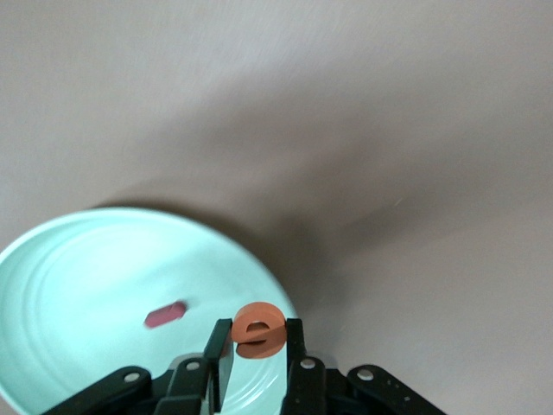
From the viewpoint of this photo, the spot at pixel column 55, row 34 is sixteen centimetres away.
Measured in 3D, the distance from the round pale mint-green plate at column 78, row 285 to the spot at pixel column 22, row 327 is five centimetres.
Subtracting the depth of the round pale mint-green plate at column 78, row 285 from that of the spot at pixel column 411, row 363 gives four centimetres.
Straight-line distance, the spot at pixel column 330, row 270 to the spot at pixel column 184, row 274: nine centimetres.
